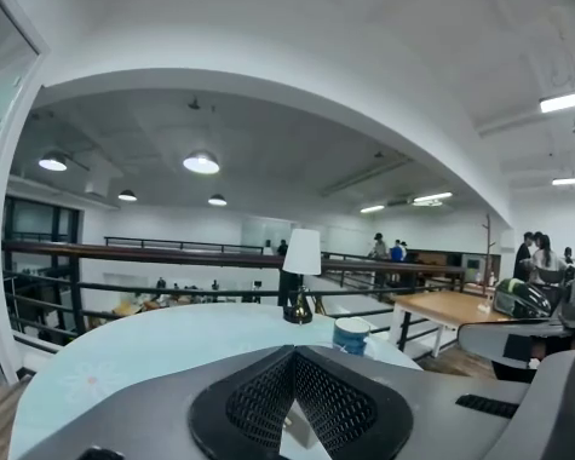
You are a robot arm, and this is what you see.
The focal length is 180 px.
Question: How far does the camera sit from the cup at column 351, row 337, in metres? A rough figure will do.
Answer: 0.29

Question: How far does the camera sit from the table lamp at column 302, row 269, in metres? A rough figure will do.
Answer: 0.67

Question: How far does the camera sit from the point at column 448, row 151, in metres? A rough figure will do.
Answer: 1.72

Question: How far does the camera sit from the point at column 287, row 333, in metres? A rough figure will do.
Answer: 0.57

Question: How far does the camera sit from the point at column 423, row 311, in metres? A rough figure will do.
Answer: 0.92

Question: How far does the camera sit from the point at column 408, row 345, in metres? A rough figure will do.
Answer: 1.53

